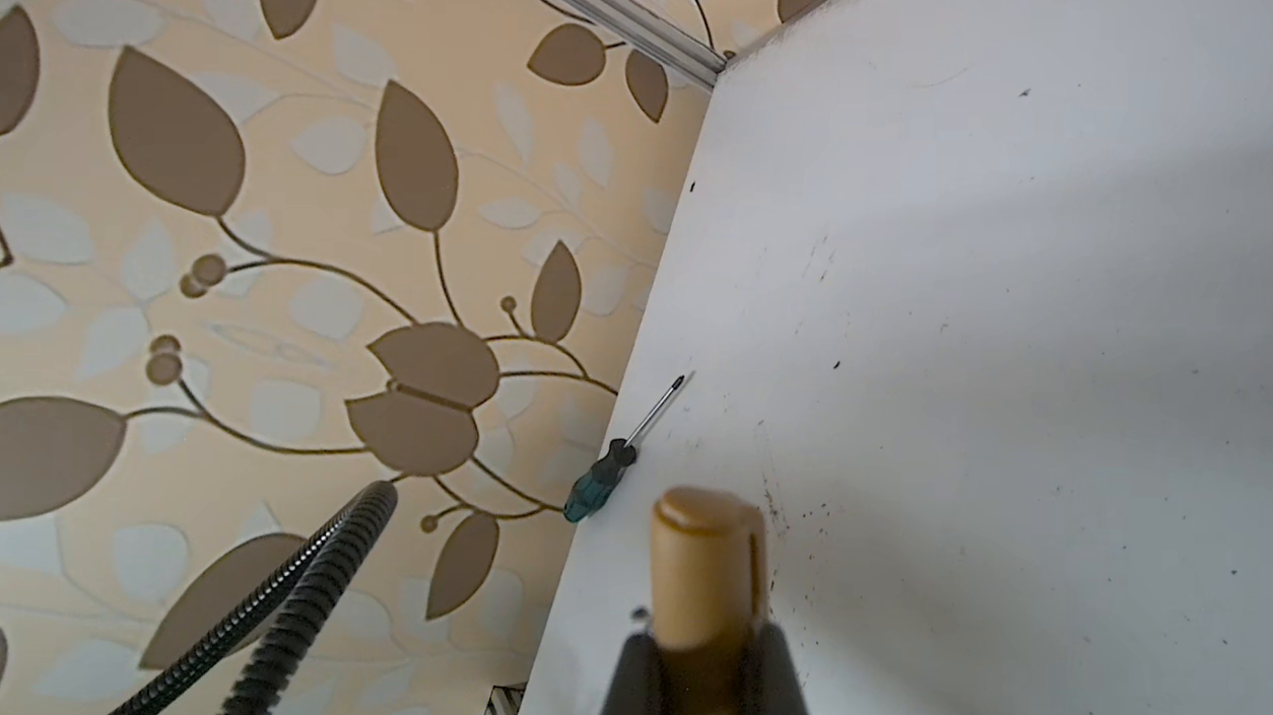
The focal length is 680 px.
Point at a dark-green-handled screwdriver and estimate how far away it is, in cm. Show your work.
Location: (596, 486)
Edges: (567, 518), (672, 398)
Span in the image = sqrt((672 - 567)**2 + (518 - 398)**2) = 159 px
Real span ~ 16.2 cm
Distance = focal length * real span / span in the image = 680 * 16.2 / 159 = 69.3 cm
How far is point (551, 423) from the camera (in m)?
0.790
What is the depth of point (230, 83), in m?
0.661
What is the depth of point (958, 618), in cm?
31.1
